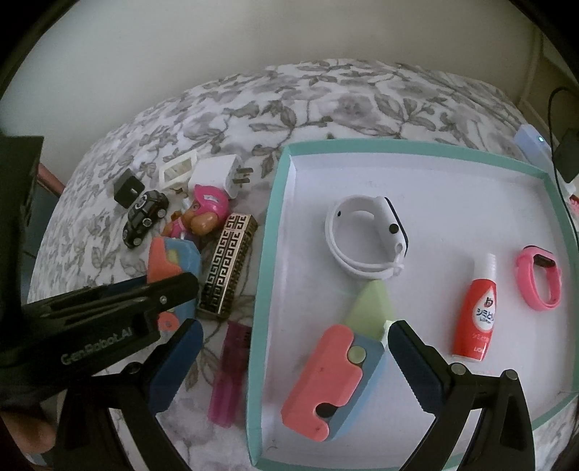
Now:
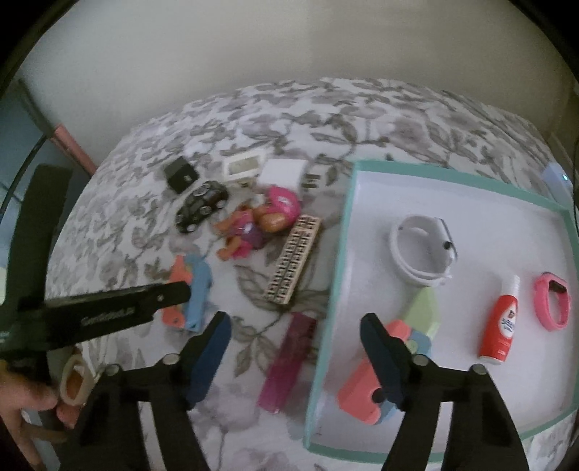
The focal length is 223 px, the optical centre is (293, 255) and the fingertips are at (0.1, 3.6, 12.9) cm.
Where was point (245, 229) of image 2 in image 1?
[180, 237]
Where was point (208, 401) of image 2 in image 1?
[168, 416]
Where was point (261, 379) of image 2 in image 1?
[209, 393]
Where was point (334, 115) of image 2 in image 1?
[273, 101]
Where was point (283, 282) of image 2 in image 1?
[215, 290]
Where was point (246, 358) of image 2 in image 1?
[193, 372]
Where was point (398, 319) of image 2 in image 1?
[339, 323]
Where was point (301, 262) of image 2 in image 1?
[231, 267]
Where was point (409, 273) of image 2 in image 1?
[349, 266]
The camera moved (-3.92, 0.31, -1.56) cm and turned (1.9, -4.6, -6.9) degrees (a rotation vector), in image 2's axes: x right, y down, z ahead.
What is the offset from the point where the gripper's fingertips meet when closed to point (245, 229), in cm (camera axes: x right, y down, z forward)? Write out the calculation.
Same point in image 1: (180, 237)
Lens distortion: too large to triangulate
Depth ≈ 18.6 cm
Right of the camera = (x - centre x) × depth / focal length = (245 - 293) × 18.6 / 223 = -4.0 cm
Down from the camera = (y - centre y) × depth / focal length = (229 - 255) × 18.6 / 223 = -2.2 cm
Offset = (right, down, depth) - fingertips = (-4.0, -2.2, 18.6) - (0.1, 3.6, 12.9) = (-4.1, -5.8, 5.7) cm
Would the fingertips close on that exact spot? no
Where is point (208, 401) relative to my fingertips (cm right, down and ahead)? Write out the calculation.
Same point in image 1: (168, 416)
Lens distortion: too large to triangulate
Depth ≈ 15.2 cm
Right of the camera ≈ -7.3 cm
Down from the camera ≈ 12.6 cm
Offset = (right, down, depth) - fingertips = (-7.3, 12.6, 15.2) - (0.1, 3.6, 12.9) = (-7.4, 9.0, 2.3) cm
Would the fingertips close on that exact spot? no
